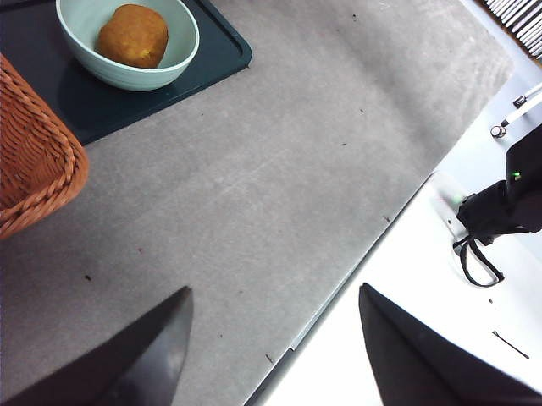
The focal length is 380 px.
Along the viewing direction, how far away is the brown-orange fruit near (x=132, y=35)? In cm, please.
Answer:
35.0 cm
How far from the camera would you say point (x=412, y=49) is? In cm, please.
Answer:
65.6 cm
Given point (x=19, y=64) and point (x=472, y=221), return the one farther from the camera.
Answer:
point (x=472, y=221)
